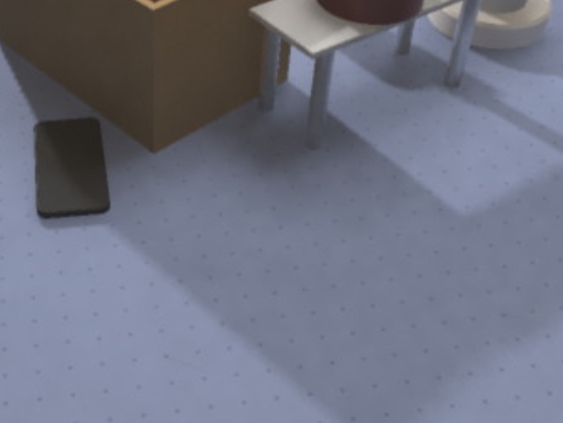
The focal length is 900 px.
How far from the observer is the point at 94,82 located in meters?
0.93

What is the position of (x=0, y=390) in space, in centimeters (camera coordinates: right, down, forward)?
(-21.7, 14.0, 69.0)

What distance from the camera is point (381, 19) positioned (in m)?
0.88

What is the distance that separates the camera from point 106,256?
0.80 m

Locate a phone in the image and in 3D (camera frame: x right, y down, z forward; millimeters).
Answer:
(71, 168), at (-207, -42, 874)

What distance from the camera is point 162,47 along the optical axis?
32.88 inches

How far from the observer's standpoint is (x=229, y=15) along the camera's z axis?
886 millimetres

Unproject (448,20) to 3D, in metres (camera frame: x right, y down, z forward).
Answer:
(0.197, -0.227, 1.103)

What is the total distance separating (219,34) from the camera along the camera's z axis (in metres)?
0.89

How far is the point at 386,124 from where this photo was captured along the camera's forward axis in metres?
0.98

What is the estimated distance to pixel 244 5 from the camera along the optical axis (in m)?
0.90
